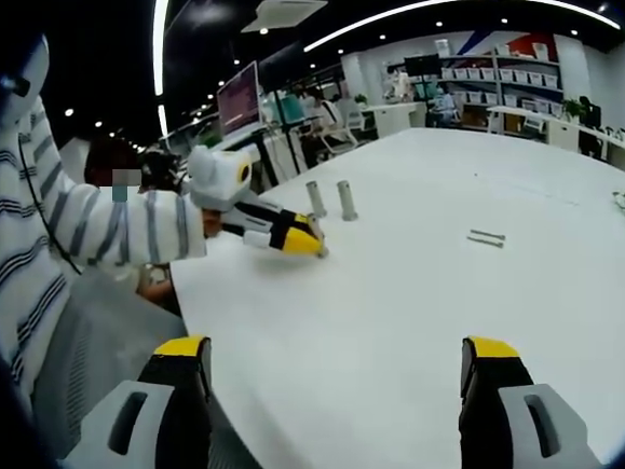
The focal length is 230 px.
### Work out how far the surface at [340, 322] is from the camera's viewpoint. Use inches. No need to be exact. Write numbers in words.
Eight inches

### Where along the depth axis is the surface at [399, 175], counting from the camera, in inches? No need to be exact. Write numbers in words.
Nineteen inches

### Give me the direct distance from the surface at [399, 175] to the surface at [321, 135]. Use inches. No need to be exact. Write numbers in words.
Seventy-seven inches

